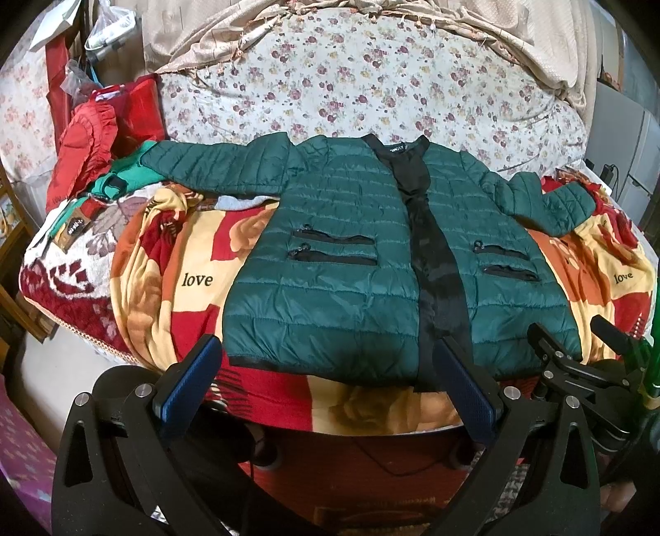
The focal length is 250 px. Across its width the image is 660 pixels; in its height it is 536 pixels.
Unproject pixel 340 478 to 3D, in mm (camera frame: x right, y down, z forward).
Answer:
(33, 497, 454)

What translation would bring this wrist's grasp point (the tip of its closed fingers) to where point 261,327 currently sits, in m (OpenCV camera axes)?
(-0.065, 0.023, 0.115)

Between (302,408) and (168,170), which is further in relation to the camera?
(168,170)

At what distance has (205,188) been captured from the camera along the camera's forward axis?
18.82 inches

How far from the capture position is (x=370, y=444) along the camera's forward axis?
20.19 inches

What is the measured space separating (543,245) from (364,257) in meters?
0.420

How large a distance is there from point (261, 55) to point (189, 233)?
1.796ft

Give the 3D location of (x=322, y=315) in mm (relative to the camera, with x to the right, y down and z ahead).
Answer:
(-4, 45, 253)

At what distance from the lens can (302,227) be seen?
34.8 centimetres

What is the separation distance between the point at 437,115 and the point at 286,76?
1.404 ft

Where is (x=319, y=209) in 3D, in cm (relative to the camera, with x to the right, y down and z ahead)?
(-1.1, -9.3, 38.4)

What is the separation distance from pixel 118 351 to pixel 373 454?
1.922 feet

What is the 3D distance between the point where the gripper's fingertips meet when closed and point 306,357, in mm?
112

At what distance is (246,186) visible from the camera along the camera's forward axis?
45.5 centimetres

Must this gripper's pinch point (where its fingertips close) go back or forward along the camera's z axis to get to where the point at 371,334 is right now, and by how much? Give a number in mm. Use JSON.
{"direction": "forward", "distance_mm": 111}

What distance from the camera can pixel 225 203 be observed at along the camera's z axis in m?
0.478

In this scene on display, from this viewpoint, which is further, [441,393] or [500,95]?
[500,95]

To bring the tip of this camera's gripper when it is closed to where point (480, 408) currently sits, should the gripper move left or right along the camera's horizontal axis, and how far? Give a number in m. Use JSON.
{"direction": "right", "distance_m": 0.051}

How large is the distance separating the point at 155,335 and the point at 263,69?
705 millimetres

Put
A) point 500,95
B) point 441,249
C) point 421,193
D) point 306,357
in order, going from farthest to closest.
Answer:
point 500,95 > point 421,193 > point 441,249 > point 306,357

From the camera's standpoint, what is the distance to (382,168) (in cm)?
50.8

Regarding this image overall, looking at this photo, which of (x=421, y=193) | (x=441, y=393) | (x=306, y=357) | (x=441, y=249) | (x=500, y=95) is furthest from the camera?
(x=500, y=95)

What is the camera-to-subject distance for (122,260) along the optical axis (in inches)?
12.55

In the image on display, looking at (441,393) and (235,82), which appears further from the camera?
(235,82)

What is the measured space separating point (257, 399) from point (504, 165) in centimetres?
81.3

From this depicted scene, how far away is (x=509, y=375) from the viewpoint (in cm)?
21.3

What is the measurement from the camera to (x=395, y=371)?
221mm
